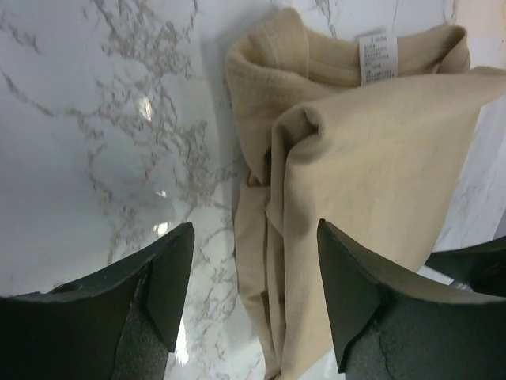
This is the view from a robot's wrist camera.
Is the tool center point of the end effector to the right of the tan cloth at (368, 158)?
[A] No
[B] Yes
A
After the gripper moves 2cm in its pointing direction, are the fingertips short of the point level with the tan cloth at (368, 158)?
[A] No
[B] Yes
B
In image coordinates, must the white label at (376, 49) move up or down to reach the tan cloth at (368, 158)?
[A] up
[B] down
B
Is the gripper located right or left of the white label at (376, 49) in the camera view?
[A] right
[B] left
B
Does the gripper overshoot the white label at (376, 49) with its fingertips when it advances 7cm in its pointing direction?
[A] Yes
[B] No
B
